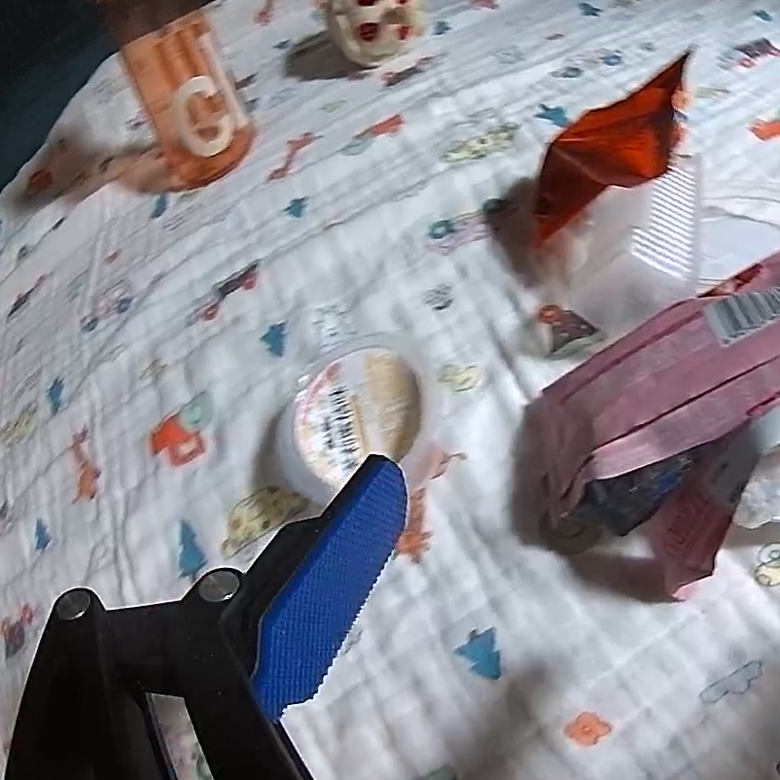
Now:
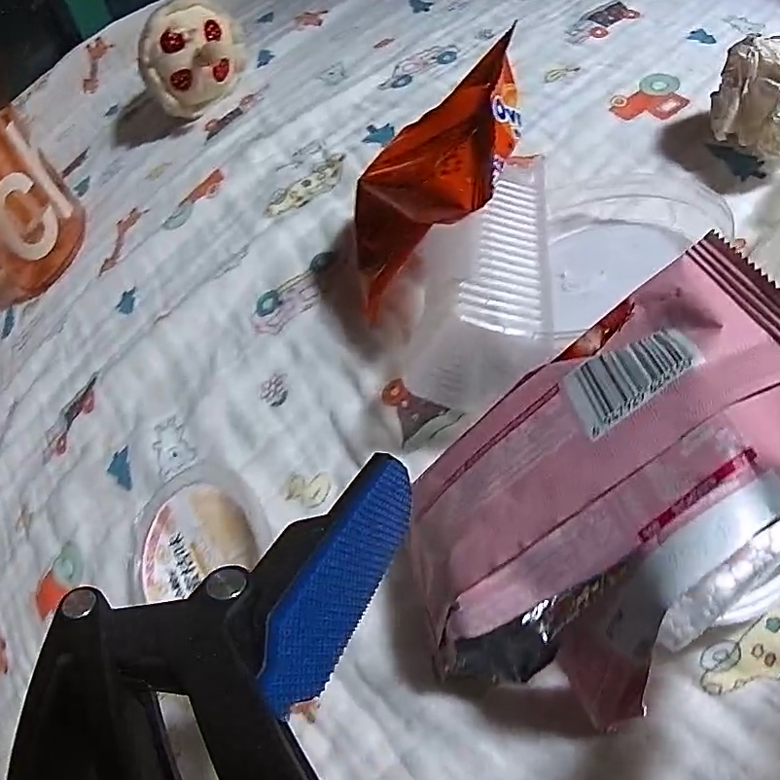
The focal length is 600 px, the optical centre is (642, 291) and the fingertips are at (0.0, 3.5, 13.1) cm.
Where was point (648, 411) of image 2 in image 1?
[766, 331]
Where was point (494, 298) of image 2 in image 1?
[660, 246]
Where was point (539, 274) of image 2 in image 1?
[692, 237]
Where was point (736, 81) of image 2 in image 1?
out of view
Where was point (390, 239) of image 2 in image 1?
[569, 194]
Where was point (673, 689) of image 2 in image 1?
[731, 574]
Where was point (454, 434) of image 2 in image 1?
[592, 352]
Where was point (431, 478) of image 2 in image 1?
[577, 374]
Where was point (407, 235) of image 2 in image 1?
[585, 193]
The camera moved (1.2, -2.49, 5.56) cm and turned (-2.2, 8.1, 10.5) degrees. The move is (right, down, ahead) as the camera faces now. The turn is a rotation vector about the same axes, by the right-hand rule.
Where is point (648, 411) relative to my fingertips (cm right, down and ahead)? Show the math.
Same point in image 1: (766, 331)
Lens distortion: small
Without the rotation = (766, 331) rotated by (2.2, -8.1, -10.5) degrees = (683, 292)
Shift in y = 292 - 411 = -119 px
Pixels from centre = 292 - 291 = 1 px
Depth = (focal length * move down - pixels from centre * move ahead) / shift = (600 * (-2.49) - 1 * 5.56) / (-119) = (-1494 - 5.56) / (-119) = -1499.56 / (-119) = 12.6 cm
Right of the camera = (x - centre x) * depth / focal length = (648 - 642) * 12.6 / 600 = 0.1 cm
Down from the camera = (y - centre y) * depth / focal length = (411 - 291) * 12.6 / 600 = 2.5 cm
Offset = (right, down, depth) - fingertips = (0.1, 2.5, 12.6) - (0.0, 3.5, 13.1) = (0.1, -1.0, -0.5) cm
Between the fingers? maybe
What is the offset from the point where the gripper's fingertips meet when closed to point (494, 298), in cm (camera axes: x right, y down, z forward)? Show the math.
Same point in image 1: (660, 246)
Lens distortion: small
Without the rotation = (660, 246) rotated by (2.2, -8.1, -10.5) degrees = (565, 228)
Shift in x = 565 - 494 = 71 px
Pixels from centre = 565 - 642 = -77 px
Depth = (focal length * move right - pixels from centre * move ahead) / shift = (600 * 1.2 - (-77) * 5.56) / 71 = (720 - (-428.12)) / 71 = 1148.12 / 71 = 16.2 cm
Right of the camera = (x - centre x) * depth / focal length = (494 - 642) * 16.2 / 600 = -4.0 cm
Down from the camera = (y - centre y) * depth / focal length = (298 - 291) * 16.2 / 600 = 0.2 cm
Offset = (right, down, depth) - fingertips = (-4.0, 0.2, 16.2) - (0.0, 3.5, 13.1) = (-4.0, -3.3, 3.1) cm
Between the fingers? no
